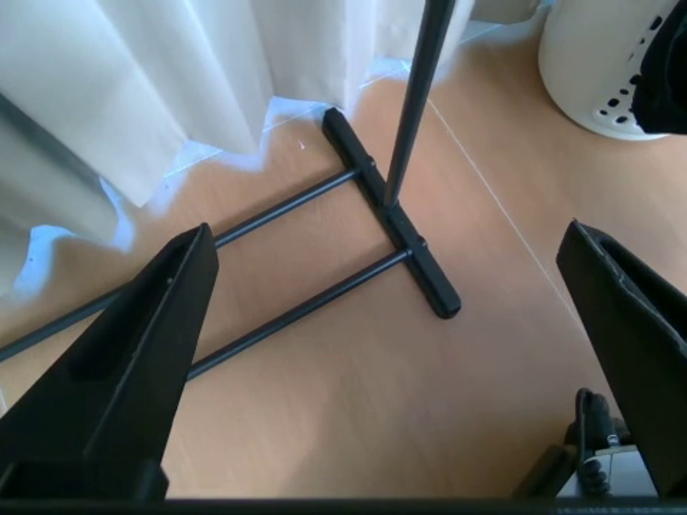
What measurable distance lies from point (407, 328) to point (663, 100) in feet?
1.472

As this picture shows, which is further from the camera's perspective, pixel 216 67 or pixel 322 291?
pixel 322 291

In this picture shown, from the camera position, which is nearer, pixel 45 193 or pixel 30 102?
pixel 30 102

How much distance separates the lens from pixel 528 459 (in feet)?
2.215

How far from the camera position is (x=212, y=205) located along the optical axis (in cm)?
79.5

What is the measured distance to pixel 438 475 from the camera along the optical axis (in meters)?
0.673

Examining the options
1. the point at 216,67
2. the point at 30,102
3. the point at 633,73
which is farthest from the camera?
the point at 633,73

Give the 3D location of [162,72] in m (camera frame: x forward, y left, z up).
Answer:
(0.585, 0.224, 0.231)

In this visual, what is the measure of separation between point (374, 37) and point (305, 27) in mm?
204

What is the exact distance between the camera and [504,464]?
0.676 metres

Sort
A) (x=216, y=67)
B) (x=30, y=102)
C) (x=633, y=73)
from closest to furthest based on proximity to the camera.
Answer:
1. (x=30, y=102)
2. (x=216, y=67)
3. (x=633, y=73)

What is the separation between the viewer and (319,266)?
76.1 cm

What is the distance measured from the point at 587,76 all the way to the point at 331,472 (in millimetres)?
723

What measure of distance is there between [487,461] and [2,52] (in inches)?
29.42

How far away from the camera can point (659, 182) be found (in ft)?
2.621

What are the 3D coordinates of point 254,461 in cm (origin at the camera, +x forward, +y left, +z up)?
(68.1, 13.0, -29.6)

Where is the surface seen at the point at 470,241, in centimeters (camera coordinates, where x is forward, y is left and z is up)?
(77.0, -20.9, 2.8)

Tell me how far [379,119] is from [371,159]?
101mm

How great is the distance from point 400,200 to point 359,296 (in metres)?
0.177

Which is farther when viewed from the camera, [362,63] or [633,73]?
[362,63]

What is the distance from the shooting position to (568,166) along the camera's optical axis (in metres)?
0.807

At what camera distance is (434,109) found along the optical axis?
2.748 feet

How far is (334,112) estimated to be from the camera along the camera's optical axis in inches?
31.57
